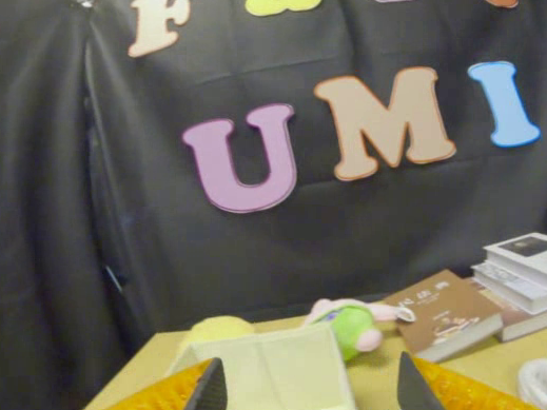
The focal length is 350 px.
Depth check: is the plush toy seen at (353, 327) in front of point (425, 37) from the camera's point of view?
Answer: yes
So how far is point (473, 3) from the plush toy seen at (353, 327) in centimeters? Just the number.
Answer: 112.8
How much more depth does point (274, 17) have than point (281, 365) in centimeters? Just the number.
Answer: 51.6
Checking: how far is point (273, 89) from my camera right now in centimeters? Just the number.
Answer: 91.3
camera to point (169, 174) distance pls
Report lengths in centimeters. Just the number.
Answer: 97.3
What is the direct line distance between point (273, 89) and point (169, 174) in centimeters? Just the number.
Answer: 40.4
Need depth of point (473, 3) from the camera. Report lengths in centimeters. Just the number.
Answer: 77.8
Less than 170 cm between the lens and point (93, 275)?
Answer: yes
